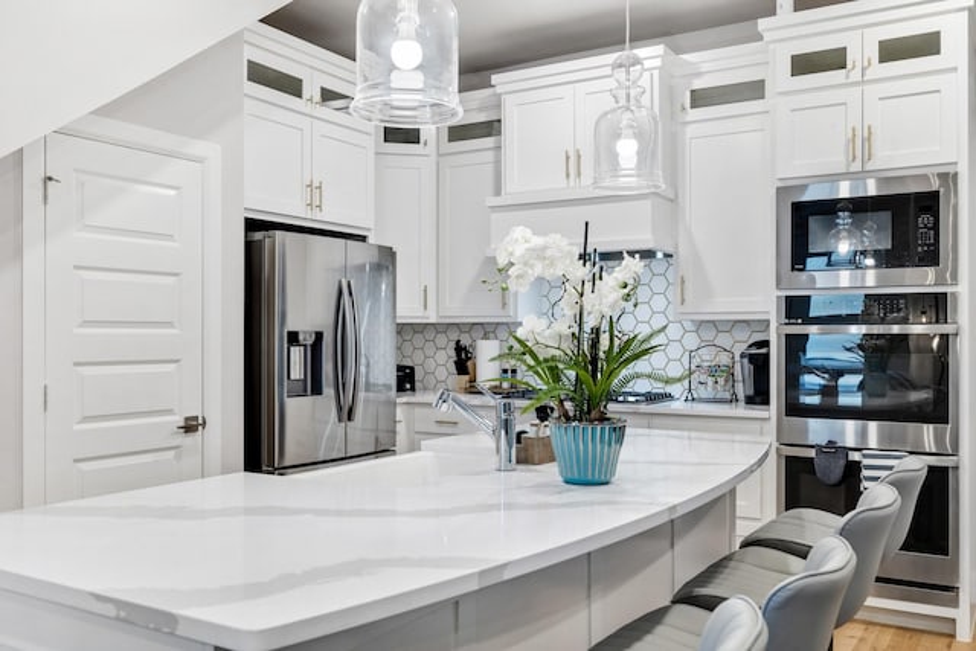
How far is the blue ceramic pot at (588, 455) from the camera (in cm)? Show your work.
Opposite edges: (549, 435), (625, 435)
Physical span ≈ 18.1 cm
Span in the image = 625 − 549 = 76 px
Focal length ≈ 860 px
Distance = focal length × physical span / span in the image = 860 × 18.1 / 76 = 204.8 cm
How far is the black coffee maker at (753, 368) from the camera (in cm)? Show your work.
Opposite edges: (757, 339), (757, 405)
Physical span ≈ 32.2 cm
Span in the image = 405 − 339 = 66 px
Distance = focal length × physical span / span in the image = 860 × 32.2 / 66 = 419.6 cm
